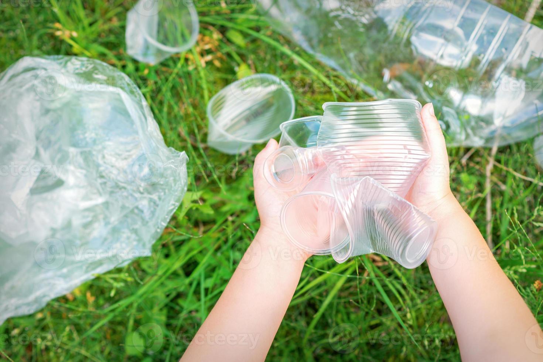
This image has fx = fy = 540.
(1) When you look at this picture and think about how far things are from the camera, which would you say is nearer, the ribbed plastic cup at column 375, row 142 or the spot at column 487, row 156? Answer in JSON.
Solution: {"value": "ribbed plastic cup at column 375, row 142"}
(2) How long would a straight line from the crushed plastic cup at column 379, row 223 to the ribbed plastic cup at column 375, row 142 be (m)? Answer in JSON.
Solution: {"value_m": 0.059}
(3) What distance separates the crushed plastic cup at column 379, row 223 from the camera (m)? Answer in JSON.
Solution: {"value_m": 0.381}
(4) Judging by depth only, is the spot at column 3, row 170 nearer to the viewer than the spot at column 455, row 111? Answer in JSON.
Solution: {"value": true}
